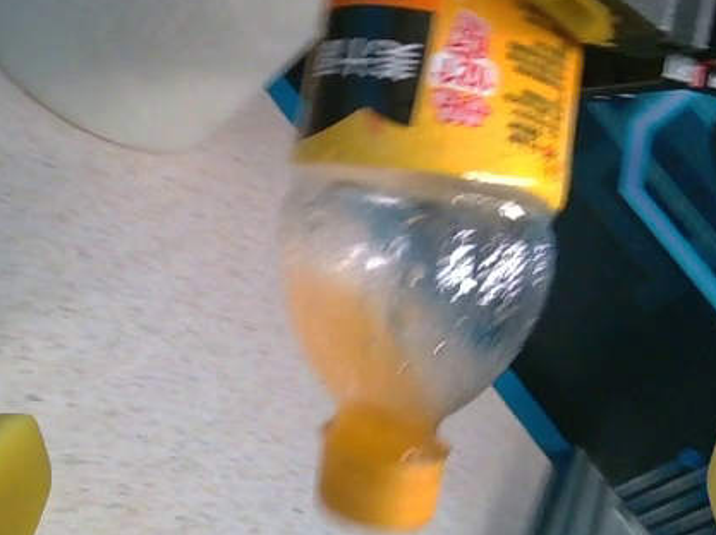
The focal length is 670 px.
<question>If a waterline drawn on the image rose steadily from its bottom edge, which of the orange cap at 383,486 or the hanging bottle at 428,228 would it reach last?</question>
<answer>The hanging bottle.</answer>
<question>If this image loads line by line from the top down, which of the hanging bottle at 428,228 or the orange cap at 383,486 appears on screen first?</question>
<answer>The hanging bottle.</answer>
